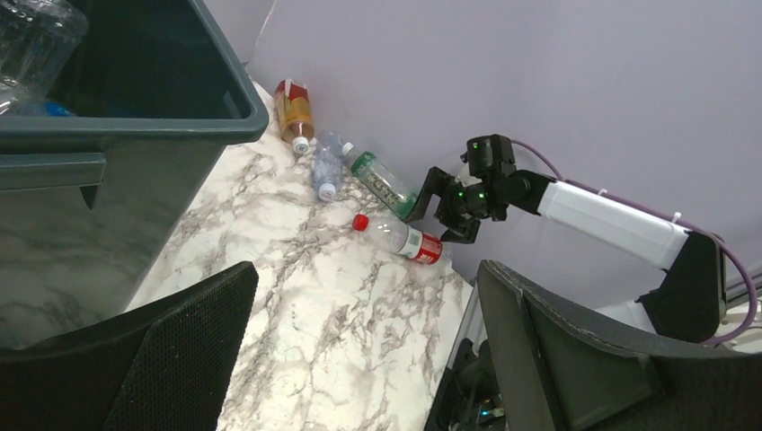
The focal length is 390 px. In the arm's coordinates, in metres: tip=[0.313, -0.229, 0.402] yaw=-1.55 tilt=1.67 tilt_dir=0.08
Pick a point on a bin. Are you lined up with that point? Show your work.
Bin: pixel (93, 190)
Going straight down, the gripper lands: below the image
Gap right in the image ≈ -0.111 m
Gap up in the image ≈ 0.058 m
Image right, in the arm's axes = (cos(yaw), sin(yaw)) = (cos(-1.55), sin(-1.55)) = (0.021, -1.000)
Image up, in the arm's axes = (-sin(yaw), cos(yaw)) = (1.000, 0.021)
Move = gap right × image right + gap up × image up = -0.111 × (0.021, -1.000) + 0.058 × (1.000, 0.021) = (0.056, 0.112) m
Goal = tip + move = (0.313, -0.229) + (0.056, 0.112) = (0.369, -0.117) m
Length of the move = √(0.056² + 0.112²) = 0.125 m
Lined up (within 0.02 m)? 0.125 ≥ 0.02, so no
